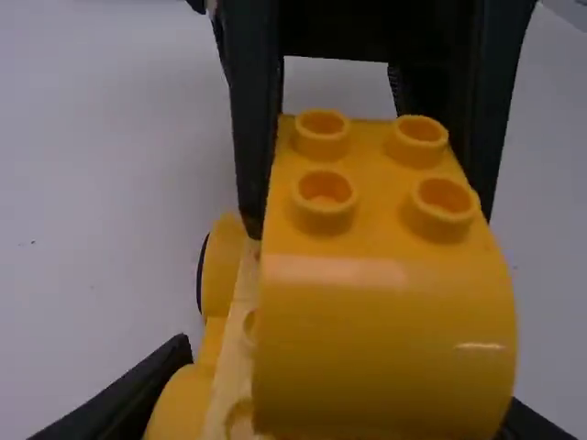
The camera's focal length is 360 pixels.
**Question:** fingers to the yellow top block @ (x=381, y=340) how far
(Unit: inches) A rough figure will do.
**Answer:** approximately 2 in

